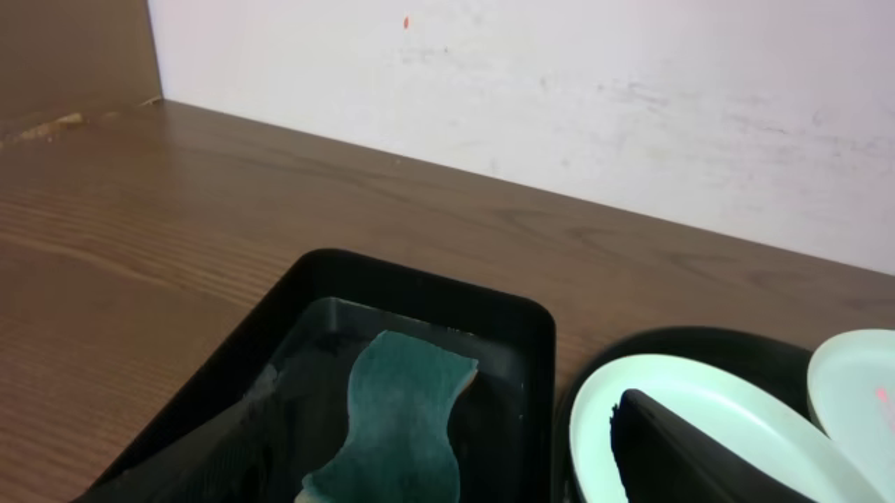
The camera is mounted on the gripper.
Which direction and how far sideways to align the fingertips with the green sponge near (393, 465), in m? Just about 0.027 m to the left.
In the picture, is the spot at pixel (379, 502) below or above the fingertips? In the picture, the spot at pixel (379, 502) is below the fingertips.
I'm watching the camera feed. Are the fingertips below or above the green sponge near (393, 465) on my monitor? In the image, the fingertips are above the green sponge near (393, 465).
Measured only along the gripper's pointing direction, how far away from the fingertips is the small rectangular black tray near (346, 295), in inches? Close to 9.1 in.
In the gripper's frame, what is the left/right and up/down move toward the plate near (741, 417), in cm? Move the gripper 19.9 cm to the right and 16.5 cm down.
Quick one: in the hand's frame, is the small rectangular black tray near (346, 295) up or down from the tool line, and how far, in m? Move the gripper 0.114 m down.
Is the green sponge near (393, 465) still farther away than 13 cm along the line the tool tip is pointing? no
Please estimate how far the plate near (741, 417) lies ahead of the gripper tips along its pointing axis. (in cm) Looks like 15.6 cm.
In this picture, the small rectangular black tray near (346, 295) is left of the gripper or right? left
